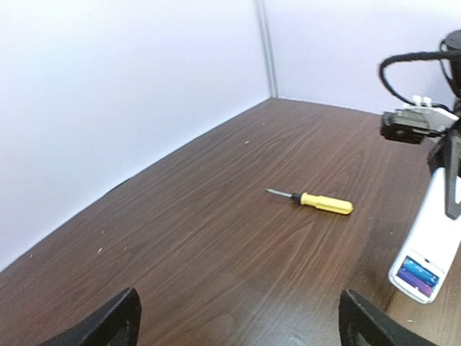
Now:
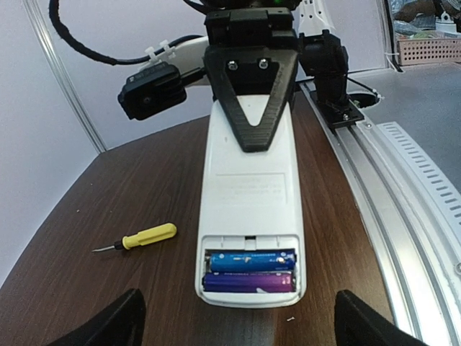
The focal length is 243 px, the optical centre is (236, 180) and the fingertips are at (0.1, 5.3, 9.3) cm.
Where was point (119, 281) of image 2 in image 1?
[286, 227]
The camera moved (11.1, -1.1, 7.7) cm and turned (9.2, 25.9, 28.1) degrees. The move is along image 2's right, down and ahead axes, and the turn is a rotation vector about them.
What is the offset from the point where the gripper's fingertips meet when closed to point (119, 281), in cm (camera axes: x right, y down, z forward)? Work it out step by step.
In image 1: (286, 227)
Lens distortion: too large to triangulate
Depth ≈ 27.1 cm
Right of the camera ≈ -15.3 cm
Down from the camera ≈ 13.1 cm
From the fingertips = (right, down, depth) - fingertips = (-15.3, 13.1, 27.1) - (0.1, 5.3, 9.3) = (-15.4, 7.8, 17.8) cm
If I closed now, would that point be between the fingertips? no
